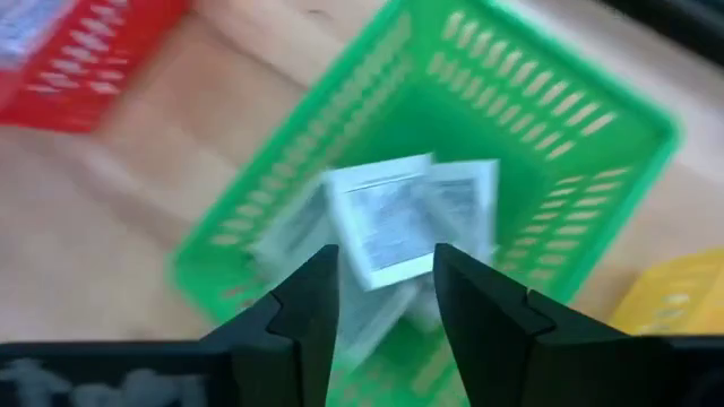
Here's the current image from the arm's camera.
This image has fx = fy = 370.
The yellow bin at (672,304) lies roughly eleven centimetres from the fingertips.
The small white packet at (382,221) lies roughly four centimetres from the fingertips.
